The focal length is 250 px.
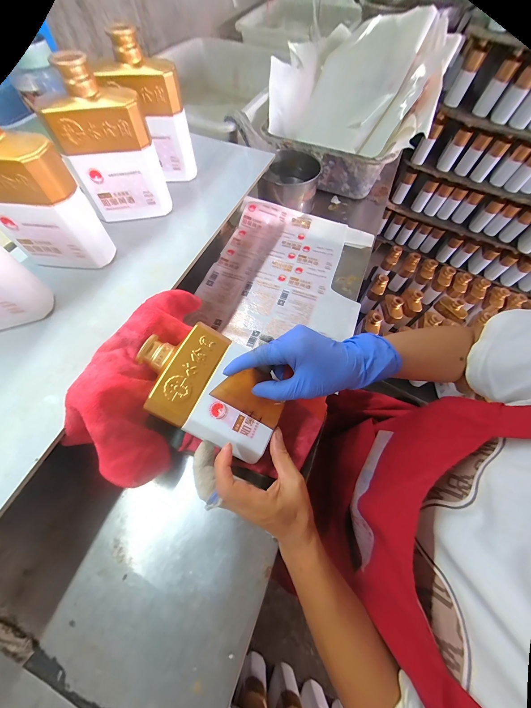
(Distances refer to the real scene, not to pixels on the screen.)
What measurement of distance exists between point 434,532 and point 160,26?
125.6 centimetres

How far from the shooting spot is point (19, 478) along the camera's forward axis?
23.8 centimetres

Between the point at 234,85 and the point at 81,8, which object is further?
the point at 234,85

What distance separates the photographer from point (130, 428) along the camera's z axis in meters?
0.28

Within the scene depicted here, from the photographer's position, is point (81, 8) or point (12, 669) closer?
point (12, 669)

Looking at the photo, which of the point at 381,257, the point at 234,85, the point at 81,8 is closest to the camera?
the point at 81,8

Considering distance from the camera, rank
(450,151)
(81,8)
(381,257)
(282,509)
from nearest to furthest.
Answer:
(282,509), (81,8), (450,151), (381,257)

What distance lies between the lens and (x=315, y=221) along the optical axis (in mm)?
566

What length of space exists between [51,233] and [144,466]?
0.981 ft

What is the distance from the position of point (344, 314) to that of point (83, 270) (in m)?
0.41

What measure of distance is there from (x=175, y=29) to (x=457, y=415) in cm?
124.6

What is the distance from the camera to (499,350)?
0.27m

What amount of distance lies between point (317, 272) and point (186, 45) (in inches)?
37.73

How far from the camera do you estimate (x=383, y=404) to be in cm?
49.5

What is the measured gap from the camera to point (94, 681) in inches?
10.38

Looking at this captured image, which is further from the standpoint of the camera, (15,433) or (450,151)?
(450,151)

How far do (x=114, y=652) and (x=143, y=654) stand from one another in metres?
0.03

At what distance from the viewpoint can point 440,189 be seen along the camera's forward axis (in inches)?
41.84

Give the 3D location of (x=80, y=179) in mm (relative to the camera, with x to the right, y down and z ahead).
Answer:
(-248, -234, 341)

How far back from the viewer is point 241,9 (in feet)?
3.10

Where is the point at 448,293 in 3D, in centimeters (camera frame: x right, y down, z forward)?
(74.4, -24.7, 103.7)

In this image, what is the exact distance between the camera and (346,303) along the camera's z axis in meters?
0.48

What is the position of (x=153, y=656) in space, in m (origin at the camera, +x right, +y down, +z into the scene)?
(-0.117, 0.318, 0.268)
